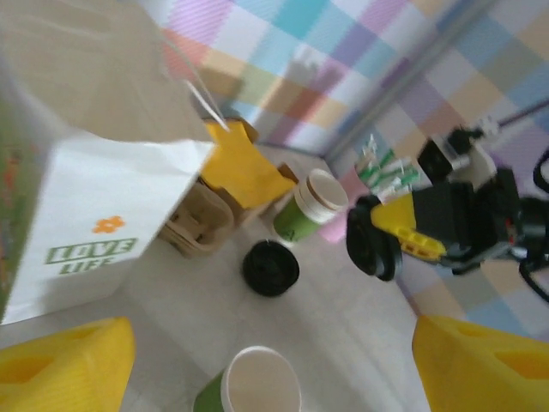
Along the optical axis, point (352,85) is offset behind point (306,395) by 14.7 inches.
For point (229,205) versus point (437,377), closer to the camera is point (437,377).
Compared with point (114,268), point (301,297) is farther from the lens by 10.1 inches.
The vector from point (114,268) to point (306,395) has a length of 13.0 inches.
